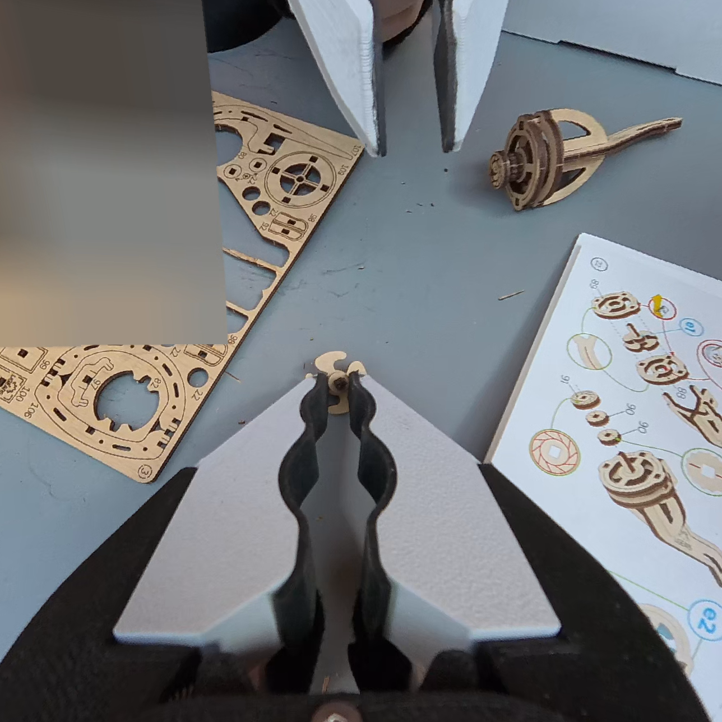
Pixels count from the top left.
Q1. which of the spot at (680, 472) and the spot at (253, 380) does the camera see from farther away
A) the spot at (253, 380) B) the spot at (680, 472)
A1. A

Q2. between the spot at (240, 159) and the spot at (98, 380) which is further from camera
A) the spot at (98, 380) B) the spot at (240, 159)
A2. B

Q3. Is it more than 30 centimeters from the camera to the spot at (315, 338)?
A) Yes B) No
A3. B

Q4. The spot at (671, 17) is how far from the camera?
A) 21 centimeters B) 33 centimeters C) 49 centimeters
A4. A

